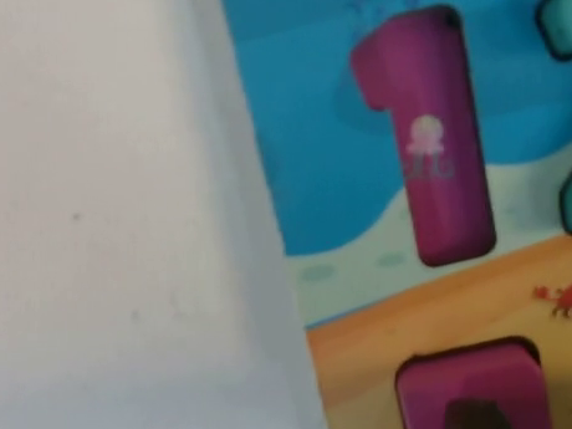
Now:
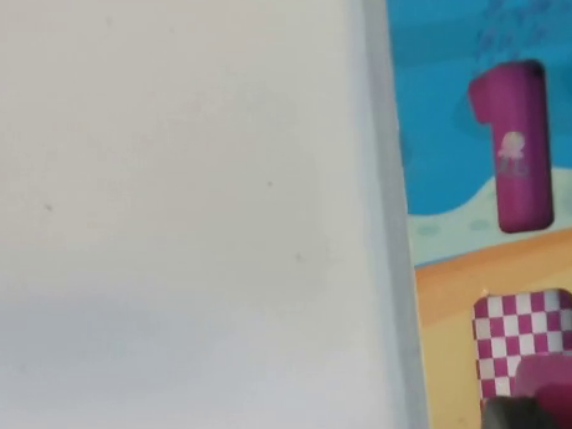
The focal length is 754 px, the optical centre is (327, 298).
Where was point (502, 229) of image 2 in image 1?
[425, 261]
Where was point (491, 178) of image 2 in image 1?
[400, 189]
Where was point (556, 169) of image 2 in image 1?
[492, 167]
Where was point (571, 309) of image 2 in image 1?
[534, 362]
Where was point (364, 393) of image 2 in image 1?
out of view
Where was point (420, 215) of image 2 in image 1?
[305, 255]
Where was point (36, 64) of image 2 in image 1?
out of view
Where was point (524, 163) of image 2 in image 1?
[446, 160]
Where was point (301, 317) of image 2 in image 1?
[155, 410]
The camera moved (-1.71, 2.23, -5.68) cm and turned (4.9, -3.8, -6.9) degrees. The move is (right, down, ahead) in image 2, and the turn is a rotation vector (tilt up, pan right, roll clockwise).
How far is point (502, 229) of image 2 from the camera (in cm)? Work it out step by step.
Match in image 1: (425, 261)
Lens distortion: small
Corrected for the turn = (425, 261) rotated by (-4.9, 3.8, 6.9) degrees = (476, 341)
Shift in y = 341 - 229 = 112 px
Pixels from centre = 341 - 298 = 43 px
Depth = (focal length * move down - pixels from centre * move ahead) / shift = (754 * 2.23 - 43 * (-5.68)) / 112 = (1681.42 - (-244.24)) / 112 = 1925.66 / 112 = 17.2 cm
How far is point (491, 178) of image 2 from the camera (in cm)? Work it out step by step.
Match in image 1: (400, 189)
Lens distortion: small
Corrected for the turn = (400, 189) rotated by (-4.9, 3.8, 6.9) degrees = (459, 266)
Shift in y = 266 - 178 = 88 px
Pixels from centre = 266 - 298 = -32 px
Depth = (focal length * move down - pixels from centre * move ahead) / shift = (754 * 2.23 - (-32) * (-5.68)) / 88 = (1681.42 - 181.76) / 88 = 1499.66 / 88 = 17.0 cm
